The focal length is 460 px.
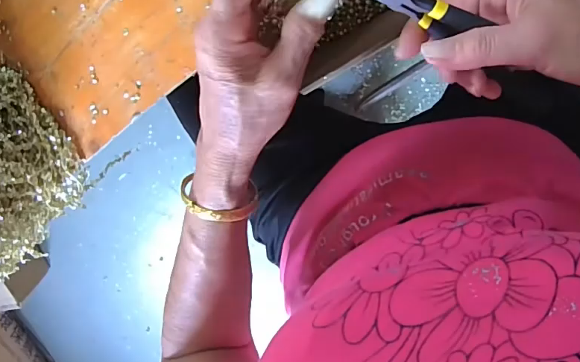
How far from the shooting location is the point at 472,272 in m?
0.20

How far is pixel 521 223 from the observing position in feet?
0.83

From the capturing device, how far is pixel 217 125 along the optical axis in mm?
260

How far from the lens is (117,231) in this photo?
4.046 feet

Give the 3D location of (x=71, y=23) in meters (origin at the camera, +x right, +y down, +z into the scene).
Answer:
(-0.188, -0.128, 0.343)

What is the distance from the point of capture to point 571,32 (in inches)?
7.05

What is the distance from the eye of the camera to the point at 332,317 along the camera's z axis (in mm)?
214

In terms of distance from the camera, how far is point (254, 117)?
0.820 ft

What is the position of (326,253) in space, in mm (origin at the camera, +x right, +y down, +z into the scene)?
(28, 57, 360)

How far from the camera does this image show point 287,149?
1.552 ft

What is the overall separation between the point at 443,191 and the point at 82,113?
0.31 m

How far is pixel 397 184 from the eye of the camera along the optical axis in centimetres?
33.0

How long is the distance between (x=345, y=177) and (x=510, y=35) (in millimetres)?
207

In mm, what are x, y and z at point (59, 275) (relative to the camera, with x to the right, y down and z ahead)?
(-763, 320, 1362)
